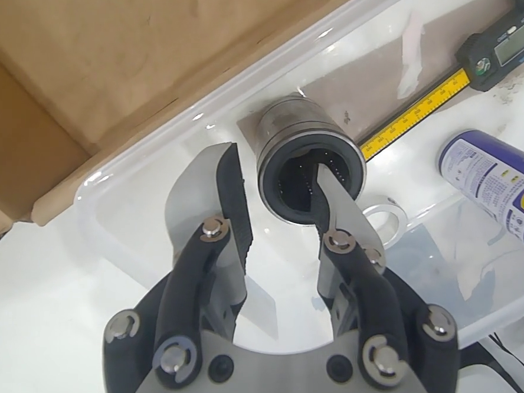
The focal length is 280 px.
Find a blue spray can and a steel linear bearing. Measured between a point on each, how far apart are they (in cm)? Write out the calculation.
Blue spray can: at (521, 199), depth ≈ 14.9 cm
Steel linear bearing: at (304, 127), depth ≈ 12.7 cm
Difference across the image ≈ 12.7 cm
Depth difference = 14.9 − 12.7 = 2.2 cm
Distance = √(difference across the image² + depth difference²) = √(12.7² + 2.2²) = 12.9 cm
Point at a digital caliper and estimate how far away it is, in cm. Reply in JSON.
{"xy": [516, 39], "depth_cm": 16.6}
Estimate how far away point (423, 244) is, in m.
0.234
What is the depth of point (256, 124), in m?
0.191
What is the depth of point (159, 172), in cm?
19.9
